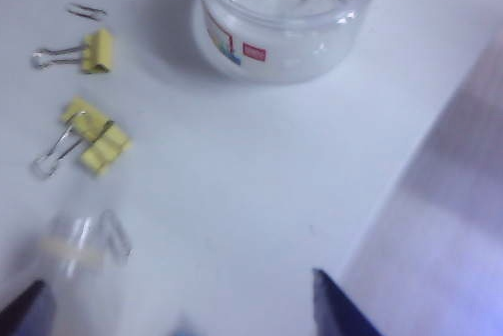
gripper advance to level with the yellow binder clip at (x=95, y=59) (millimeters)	190
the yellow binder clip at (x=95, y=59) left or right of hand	left
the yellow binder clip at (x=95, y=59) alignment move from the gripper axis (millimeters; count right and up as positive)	(-72, -30)
